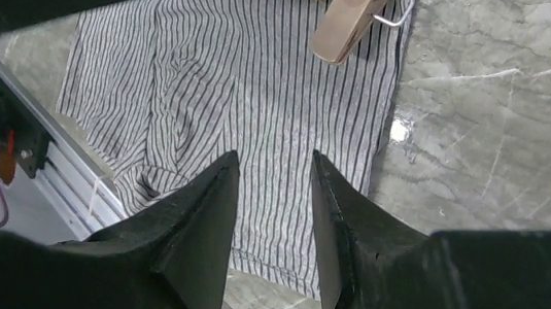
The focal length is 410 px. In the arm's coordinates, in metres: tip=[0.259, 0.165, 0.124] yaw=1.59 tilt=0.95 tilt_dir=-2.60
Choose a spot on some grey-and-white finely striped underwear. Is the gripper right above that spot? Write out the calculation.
Grey-and-white finely striped underwear: at (182, 79)
Going straight down, the gripper lands at: (390, 126)
Error right in the image: about -0.177 m
Error up in the image: about 0.026 m
Image right, in the arm's axes = (cos(yaw), sin(yaw)) = (cos(1.59), sin(1.59)) = (-0.019, 1.000)
Image up, in the arm's axes = (-sin(yaw), cos(yaw)) = (-1.000, -0.019)
Move = error right * image right + error up * image up = -0.177 * (-0.019, 1.000) + 0.026 * (-1.000, -0.019) = (-0.023, -0.177) m
Goal = tip + move = (0.259, 0.165) + (-0.023, -0.177) = (0.236, -0.012) m
Distance to move = sqrt((-0.023)^2 + (-0.177)^2) = 0.178 m
Lined up (within 0.02 m)? 0.178 >= 0.02, so no
